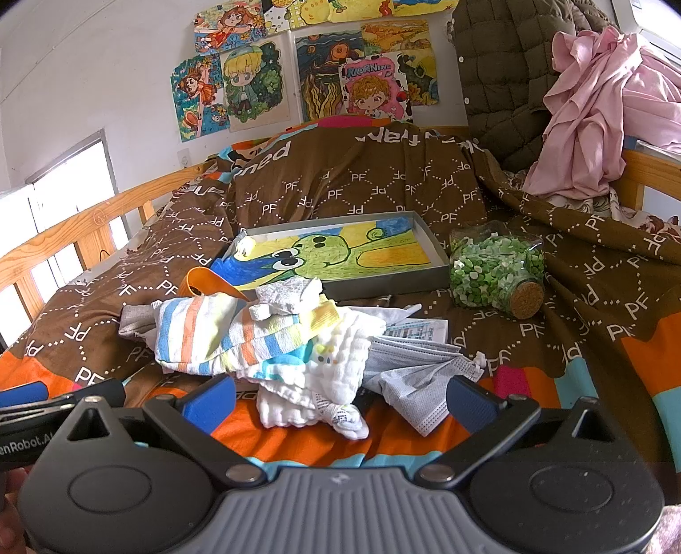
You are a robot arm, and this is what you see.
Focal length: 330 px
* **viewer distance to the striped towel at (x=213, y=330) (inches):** 11.4
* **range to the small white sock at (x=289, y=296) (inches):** 11.4
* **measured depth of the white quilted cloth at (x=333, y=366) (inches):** 10.7
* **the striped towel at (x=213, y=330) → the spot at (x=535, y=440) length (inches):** 11.0
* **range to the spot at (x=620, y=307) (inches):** 10.0
